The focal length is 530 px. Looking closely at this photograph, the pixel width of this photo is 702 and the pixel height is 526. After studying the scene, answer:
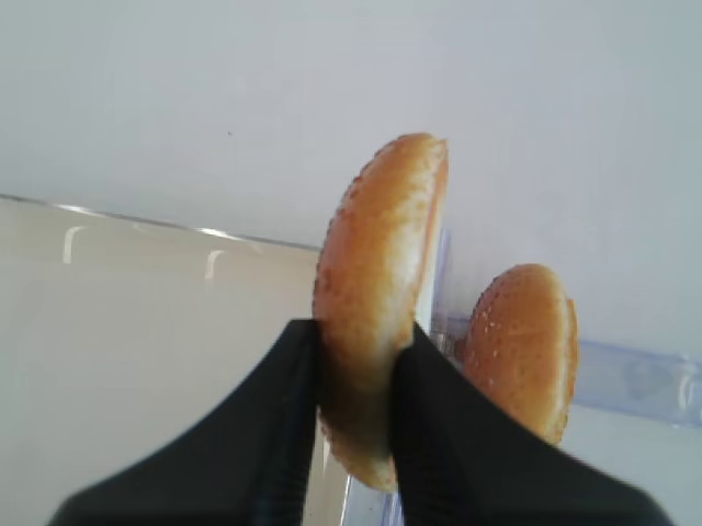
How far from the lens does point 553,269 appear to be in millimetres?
294

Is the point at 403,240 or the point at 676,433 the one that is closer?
the point at 403,240

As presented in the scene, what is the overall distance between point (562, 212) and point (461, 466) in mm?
255

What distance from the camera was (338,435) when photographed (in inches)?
4.69

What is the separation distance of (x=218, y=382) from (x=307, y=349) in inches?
8.97

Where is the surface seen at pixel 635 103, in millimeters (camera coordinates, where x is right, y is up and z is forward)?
(152, 77, 292)

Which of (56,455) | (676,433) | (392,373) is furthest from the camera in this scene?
(56,455)

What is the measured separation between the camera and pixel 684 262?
0.939 feet

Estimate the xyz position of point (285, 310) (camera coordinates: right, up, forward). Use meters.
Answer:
(-0.040, -0.037, 0.309)

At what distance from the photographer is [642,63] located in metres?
0.292

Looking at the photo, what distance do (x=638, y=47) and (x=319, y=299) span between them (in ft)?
0.870

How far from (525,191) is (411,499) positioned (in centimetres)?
23.4

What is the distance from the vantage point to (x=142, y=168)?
32.0cm

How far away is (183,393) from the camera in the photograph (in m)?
0.313

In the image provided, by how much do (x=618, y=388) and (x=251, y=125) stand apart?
250 mm

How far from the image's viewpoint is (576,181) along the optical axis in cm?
29.4

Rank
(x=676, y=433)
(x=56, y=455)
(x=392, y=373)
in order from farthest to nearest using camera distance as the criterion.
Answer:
(x=56, y=455), (x=676, y=433), (x=392, y=373)

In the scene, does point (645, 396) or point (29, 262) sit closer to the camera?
point (645, 396)

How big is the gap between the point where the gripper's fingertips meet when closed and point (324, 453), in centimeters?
20.1

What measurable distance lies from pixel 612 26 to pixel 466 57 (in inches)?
3.11

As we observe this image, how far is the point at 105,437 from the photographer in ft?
1.038

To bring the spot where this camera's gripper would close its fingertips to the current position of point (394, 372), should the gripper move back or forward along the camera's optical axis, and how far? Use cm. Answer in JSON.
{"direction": "back", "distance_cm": 1.9}

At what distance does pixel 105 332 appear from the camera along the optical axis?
31.9cm

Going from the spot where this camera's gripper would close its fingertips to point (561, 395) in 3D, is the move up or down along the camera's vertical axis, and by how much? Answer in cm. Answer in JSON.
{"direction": "down", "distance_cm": 3.1}

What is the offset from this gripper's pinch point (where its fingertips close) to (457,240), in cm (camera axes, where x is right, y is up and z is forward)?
(5.9, 2.8, 17.8)

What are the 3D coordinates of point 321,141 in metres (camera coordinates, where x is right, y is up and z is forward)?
(-0.019, 0.060, 0.310)

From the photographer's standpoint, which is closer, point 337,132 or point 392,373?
point 392,373
